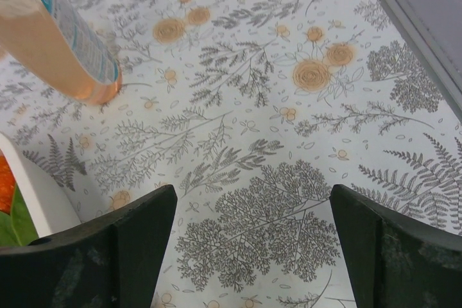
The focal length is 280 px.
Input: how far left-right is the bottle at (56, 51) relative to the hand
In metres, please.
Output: left: 0.162m
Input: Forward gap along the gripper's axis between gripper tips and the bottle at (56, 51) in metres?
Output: 0.130m
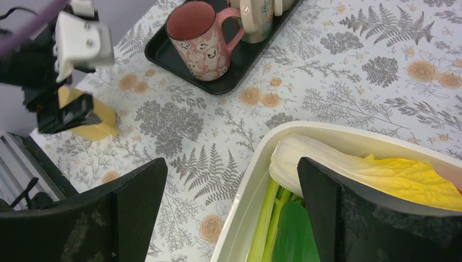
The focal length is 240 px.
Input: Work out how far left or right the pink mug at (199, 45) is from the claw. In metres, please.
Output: left: 0.054m
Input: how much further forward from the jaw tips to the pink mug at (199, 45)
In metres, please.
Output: 0.266m
